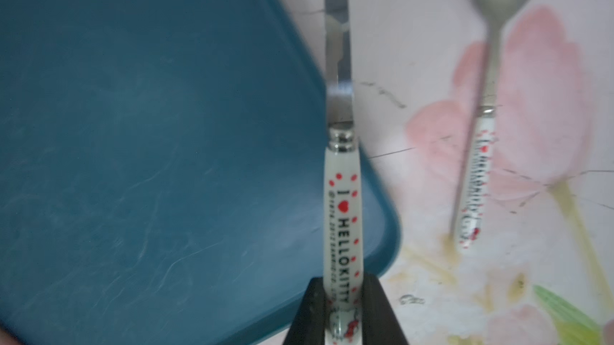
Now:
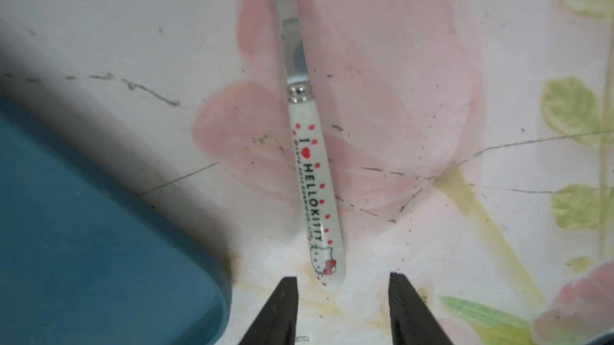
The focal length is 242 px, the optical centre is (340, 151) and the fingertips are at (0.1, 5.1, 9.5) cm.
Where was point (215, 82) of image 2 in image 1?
[431, 98]
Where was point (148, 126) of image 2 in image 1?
[381, 117]
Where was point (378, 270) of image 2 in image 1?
[493, 251]
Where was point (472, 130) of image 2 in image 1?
[580, 156]
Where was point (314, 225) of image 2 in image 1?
[473, 199]
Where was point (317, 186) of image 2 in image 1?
[485, 172]
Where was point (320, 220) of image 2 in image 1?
[479, 196]
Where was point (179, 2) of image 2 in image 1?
[428, 50]
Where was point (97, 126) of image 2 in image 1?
[351, 111]
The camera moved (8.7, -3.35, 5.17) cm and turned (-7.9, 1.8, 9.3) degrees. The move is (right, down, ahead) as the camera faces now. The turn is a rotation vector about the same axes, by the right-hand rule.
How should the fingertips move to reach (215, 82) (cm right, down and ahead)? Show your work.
Match in image 1: (431, 98)
Lens distortion: small
Corrected for the turn = (431, 98) rotated by (7.9, -1.8, -9.3) degrees = (414, 48)
Parallax in x = 414 - 215 = 199 px
Pixels from centre = 414 - 340 = 74 px
Depth = (focal length * move right - pixels from centre * move ahead) / parallax = (242 * 8.7 - 74 * 5.17) / 199 = (2105.4 - 382.58) / 199 = 1722.82 / 199 = 8.7 cm
Right of the camera: about -4.5 cm
Down from the camera: about -2.3 cm
From the fingertips = (right, down, depth) - fingertips = (-4.5, -2.3, 8.7) - (0.1, 5.1, 9.5) = (-4.6, -7.4, -0.8) cm
Between the fingers? no
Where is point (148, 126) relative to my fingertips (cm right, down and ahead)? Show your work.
Match in image 1: (381, 117)
Lens distortion: small
Corrected for the turn = (381, 117) rotated by (7.9, -1.8, -9.3) degrees = (365, 77)
Parallax in x = 365 - 148 = 217 px
Pixels from centre = 365 - 340 = 25 px
Depth = (focal length * move right - pixels from centre * move ahead) / parallax = (242 * 8.7 - 25 * 5.17) / 217 = (2105.4 - 129.25) / 217 = 1976.15 / 217 = 9.1 cm
Right of the camera = (x - centre x) * depth / focal length = (148 - 340) * 9.1 / 242 = -7.2 cm
Down from the camera = (y - centre y) * depth / focal length = (126 - 151) * 9.1 / 242 = -0.9 cm
From the fingertips = (right, down, depth) - fingertips = (-7.2, -0.9, 9.1) - (0.1, 5.1, 9.5) = (-7.3, -6.0, -0.4) cm
Between the fingers? no
